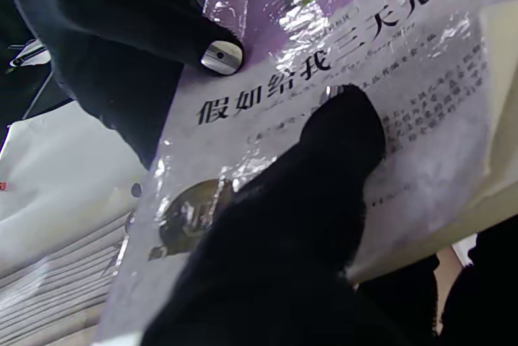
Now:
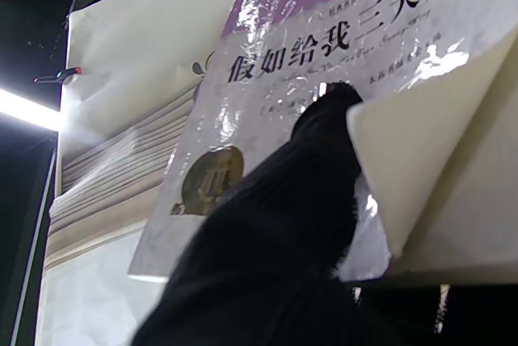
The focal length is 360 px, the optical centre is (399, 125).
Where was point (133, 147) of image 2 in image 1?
[38, 285]
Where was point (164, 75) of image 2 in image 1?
[97, 197]
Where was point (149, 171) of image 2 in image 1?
[49, 319]
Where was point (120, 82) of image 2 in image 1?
[44, 203]
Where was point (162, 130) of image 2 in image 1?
[79, 263]
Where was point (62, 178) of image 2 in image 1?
out of view
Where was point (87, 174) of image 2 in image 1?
out of view
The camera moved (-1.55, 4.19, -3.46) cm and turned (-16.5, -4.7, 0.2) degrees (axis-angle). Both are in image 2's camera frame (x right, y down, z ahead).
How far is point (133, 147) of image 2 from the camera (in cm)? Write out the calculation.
Same point in image 1: (38, 285)
Lens distortion: too large to triangulate
Depth by eye ≈ 74.5 cm
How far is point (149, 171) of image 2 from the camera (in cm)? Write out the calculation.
Same point in image 1: (49, 319)
Lens distortion: too large to triangulate
Depth by eye ≈ 69.8 cm
